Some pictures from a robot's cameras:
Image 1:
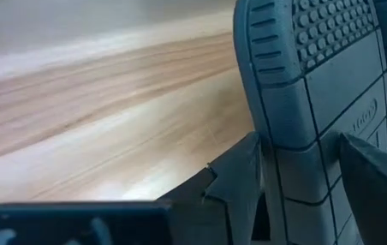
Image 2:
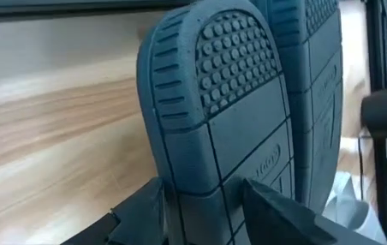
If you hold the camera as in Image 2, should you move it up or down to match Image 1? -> down
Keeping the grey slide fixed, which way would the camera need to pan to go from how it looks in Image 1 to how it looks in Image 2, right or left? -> right
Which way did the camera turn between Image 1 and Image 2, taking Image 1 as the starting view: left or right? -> right
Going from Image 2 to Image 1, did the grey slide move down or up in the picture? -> up
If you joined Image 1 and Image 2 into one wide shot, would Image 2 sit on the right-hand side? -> yes
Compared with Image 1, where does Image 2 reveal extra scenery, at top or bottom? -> top
